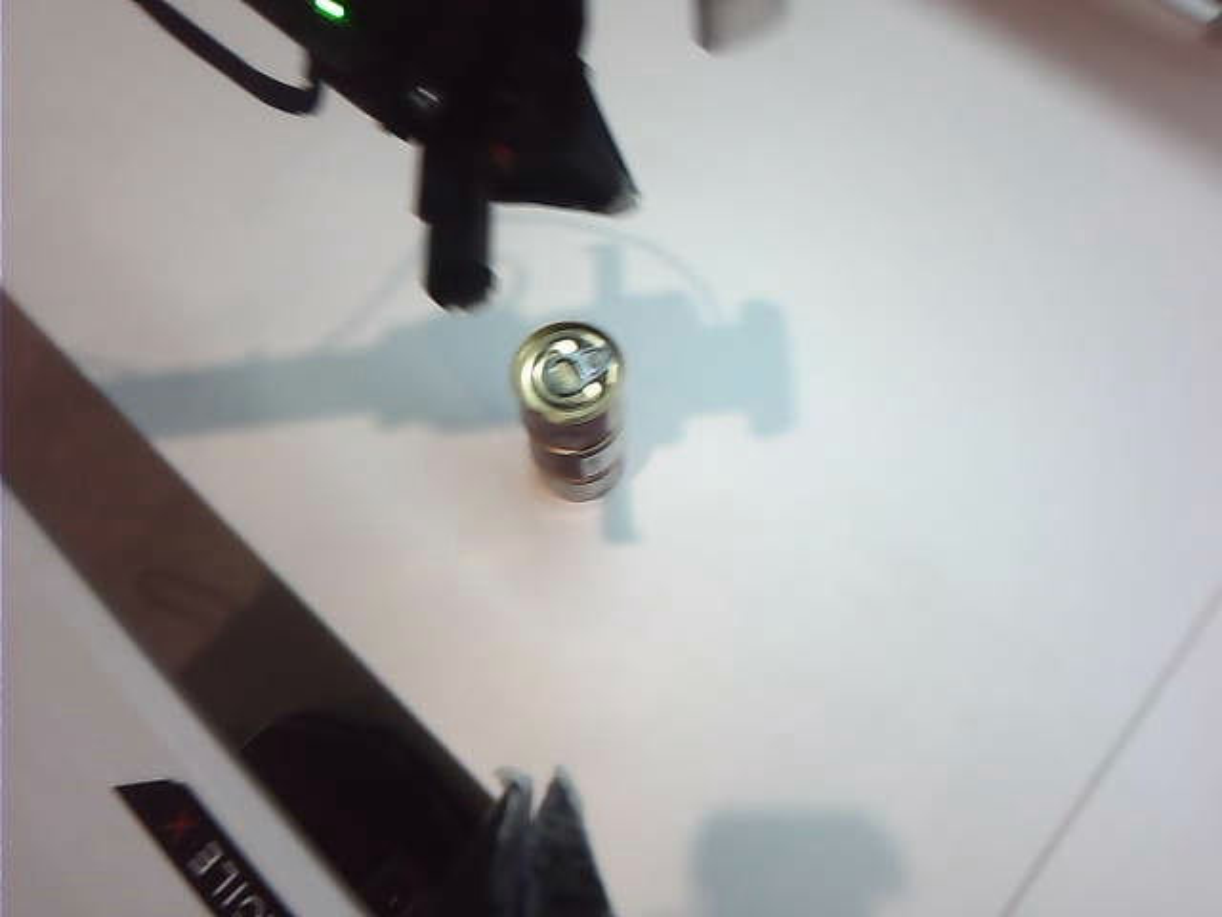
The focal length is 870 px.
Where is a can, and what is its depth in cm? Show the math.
Position in the image: (569, 363)
Endpoints: (522, 411), (621, 411)
Span in pixels = 621 - 522 = 99 px
True span ≈ 4.8 cm
Depth = focal length · true span / span in pixels = 870 · 4.8 / 99 = 42.2 cm
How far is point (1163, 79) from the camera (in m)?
0.602
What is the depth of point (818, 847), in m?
0.434
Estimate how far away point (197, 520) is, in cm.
50.1
